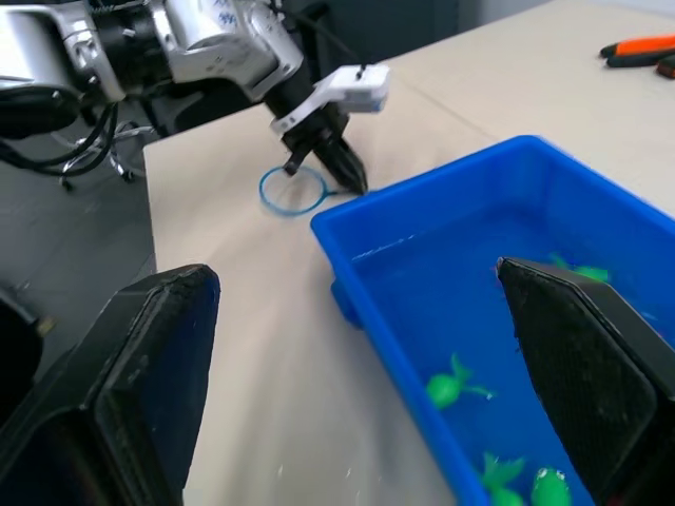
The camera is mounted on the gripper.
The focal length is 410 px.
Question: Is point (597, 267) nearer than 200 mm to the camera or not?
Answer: No

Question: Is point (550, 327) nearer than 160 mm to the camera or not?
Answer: Yes

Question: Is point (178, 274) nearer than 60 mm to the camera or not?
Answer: No

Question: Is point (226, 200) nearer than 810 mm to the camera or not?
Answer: Yes

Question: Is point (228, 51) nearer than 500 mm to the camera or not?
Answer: Yes

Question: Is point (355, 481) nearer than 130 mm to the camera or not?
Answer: No

